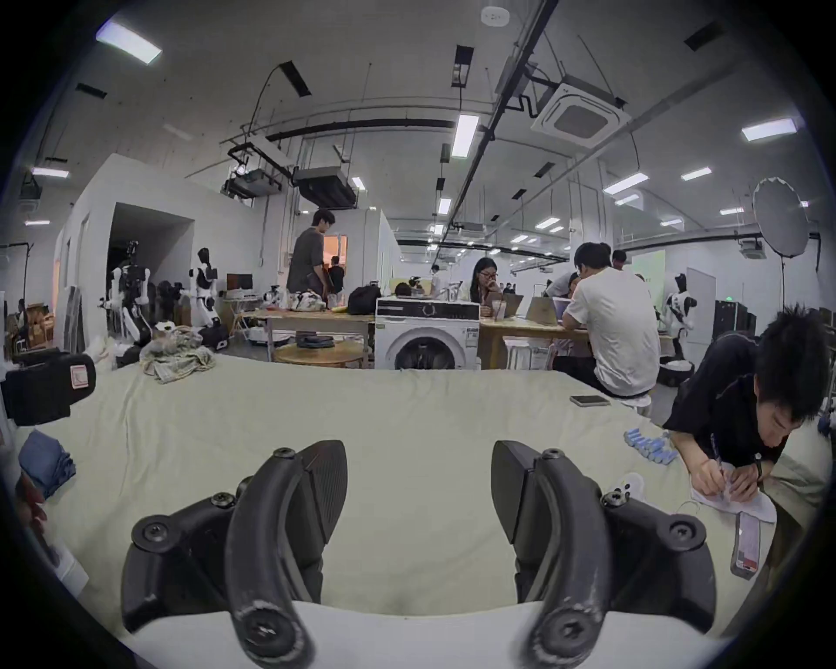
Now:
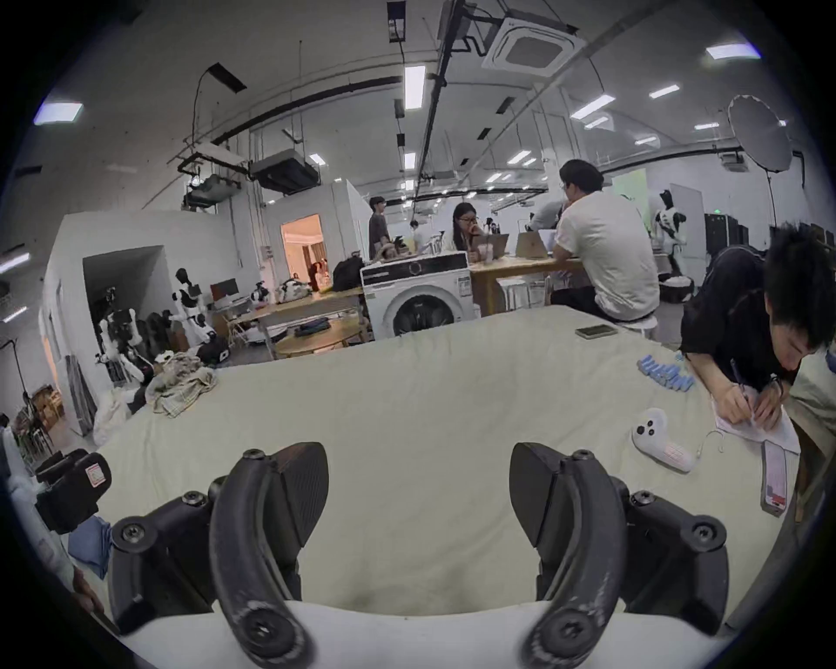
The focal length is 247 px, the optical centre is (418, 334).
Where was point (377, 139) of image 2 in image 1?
[418, 178]
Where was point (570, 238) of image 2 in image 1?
[581, 308]
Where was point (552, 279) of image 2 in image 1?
[556, 347]
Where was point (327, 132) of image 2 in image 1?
[374, 160]
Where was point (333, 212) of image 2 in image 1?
[361, 238]
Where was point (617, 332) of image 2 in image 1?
[609, 404]
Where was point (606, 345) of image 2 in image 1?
[597, 414]
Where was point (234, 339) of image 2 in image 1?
[235, 333]
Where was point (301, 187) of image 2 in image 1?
[337, 206]
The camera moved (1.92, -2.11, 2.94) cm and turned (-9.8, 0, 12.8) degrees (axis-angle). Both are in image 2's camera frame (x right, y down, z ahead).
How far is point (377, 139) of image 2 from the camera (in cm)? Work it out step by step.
In image 1: (418, 178)
Lens distortion: too large to triangulate
Depth by eye ≈ 601.3 cm
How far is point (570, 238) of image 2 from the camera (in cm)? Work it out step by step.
In image 1: (581, 308)
Lens distortion: too large to triangulate
Depth by eye ≈ 103.0 cm
